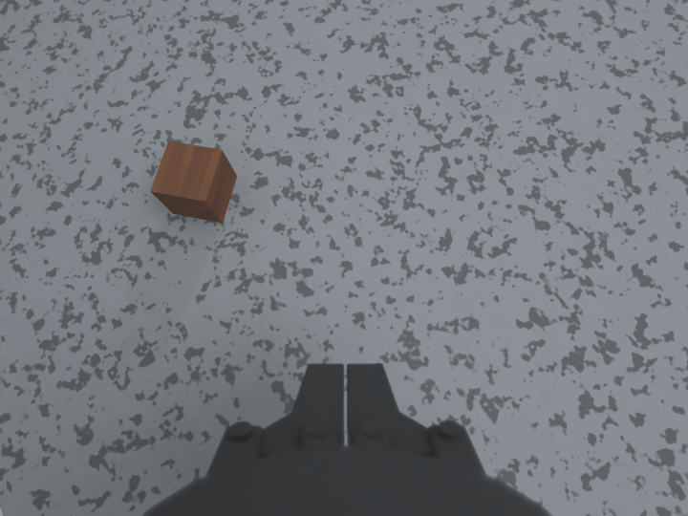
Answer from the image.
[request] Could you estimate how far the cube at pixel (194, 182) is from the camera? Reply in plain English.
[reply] The photo places the cube at pixel (194, 182) at a depth of 18.0cm.
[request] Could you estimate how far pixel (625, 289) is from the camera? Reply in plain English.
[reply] The photo places pixel (625, 289) at a depth of 18.2cm.
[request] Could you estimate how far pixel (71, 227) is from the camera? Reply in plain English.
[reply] The photo places pixel (71, 227) at a depth of 20.1cm.
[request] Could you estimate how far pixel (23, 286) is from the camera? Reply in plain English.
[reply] The photo places pixel (23, 286) at a depth of 19.4cm.
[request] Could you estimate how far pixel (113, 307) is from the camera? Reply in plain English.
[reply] The photo places pixel (113, 307) at a depth of 19.0cm.
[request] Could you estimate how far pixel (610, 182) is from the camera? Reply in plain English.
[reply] The photo places pixel (610, 182) at a depth of 19.5cm.
